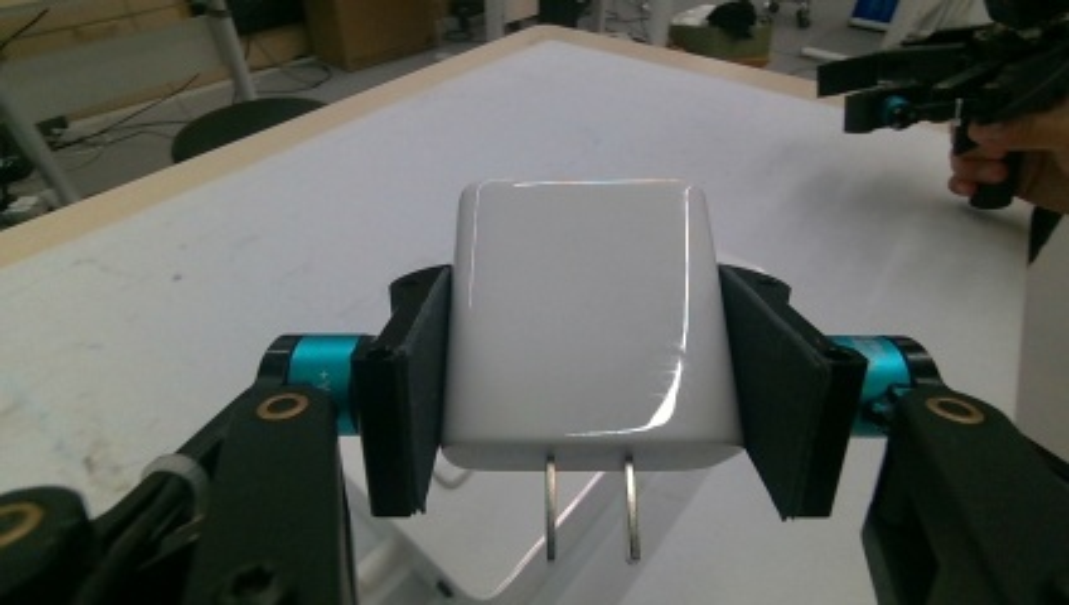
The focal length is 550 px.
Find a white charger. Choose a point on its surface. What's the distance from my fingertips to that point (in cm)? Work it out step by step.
Where the fingertips would meet: at (581, 338), depth ≈ 11.4 cm
White charger: at (591, 384), depth ≈ 9.2 cm
Ahead = object depth − fingertip depth = 9.2 − 11.4 = -2.2 cm
Right of the fingertips ≈ 0.0 cm
Down from the fingertips ≈ 0.6 cm
Distance = √(ahead² + right² + down²) = √((-2.2)² + 0.0² + 0.6²) = 2.3 cm
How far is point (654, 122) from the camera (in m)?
0.504
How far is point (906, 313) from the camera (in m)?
0.312
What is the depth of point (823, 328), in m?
0.302
